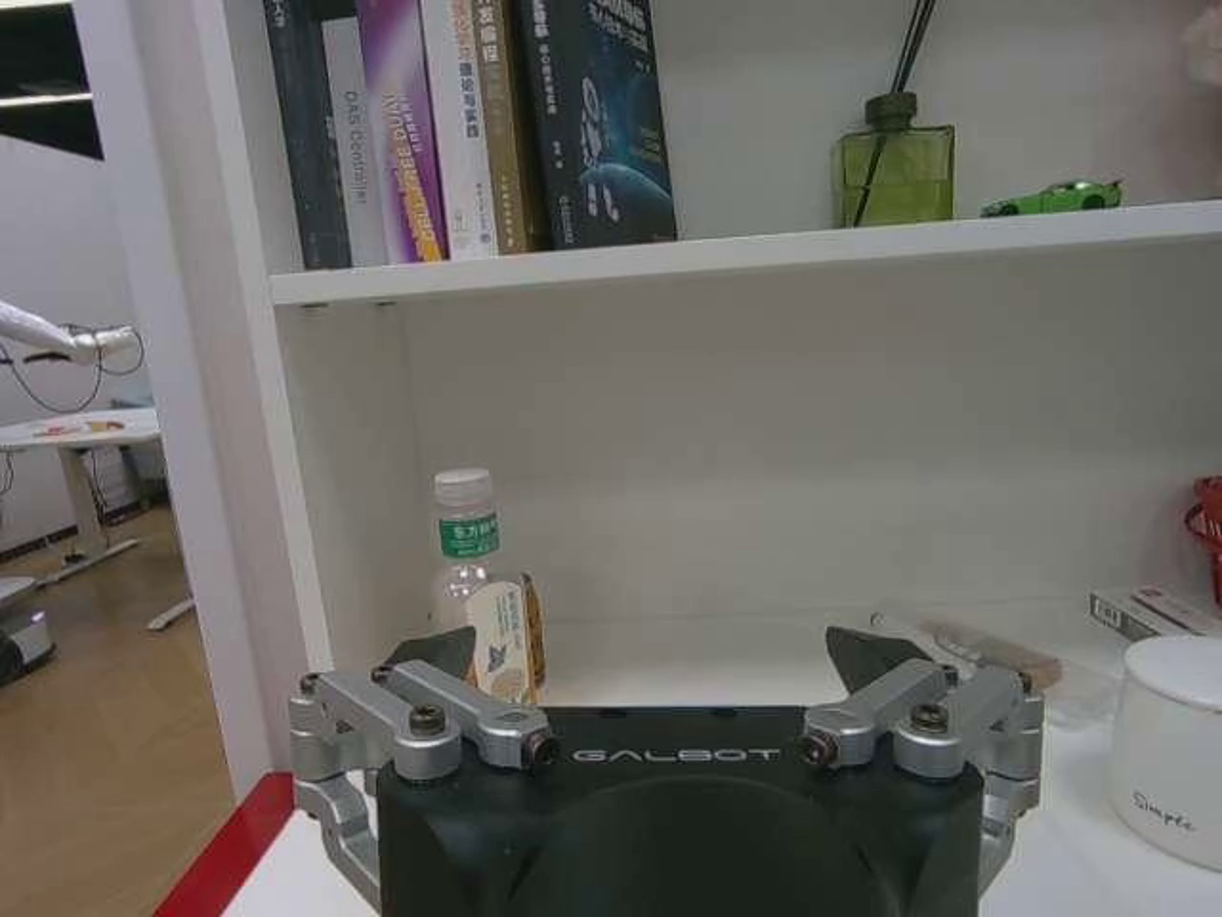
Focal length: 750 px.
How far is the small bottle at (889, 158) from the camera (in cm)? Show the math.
Actual size ≈ 9.4 cm
Opposite edges: (835, 160), (953, 157)
Size in pixels = √((953 − 835)² + (160 − 157)²) = 118 px
Distance from the camera = focal length × actual size ÷ size in pixels = 750 × 9.4 ÷ 118 = 59.7 cm
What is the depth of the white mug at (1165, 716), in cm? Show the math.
Actual size ≈ 11.2 cm
Opposite edges: (1165, 639), (1165, 849)
Size in pixels = 849 − 639 = 210 px
Distance from the camera = focal length × actual size ÷ size in pixels = 750 × 11.2 ÷ 210 = 40.0 cm
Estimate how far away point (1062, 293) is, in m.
0.665
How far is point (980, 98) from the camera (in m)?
0.636
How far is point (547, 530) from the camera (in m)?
0.744
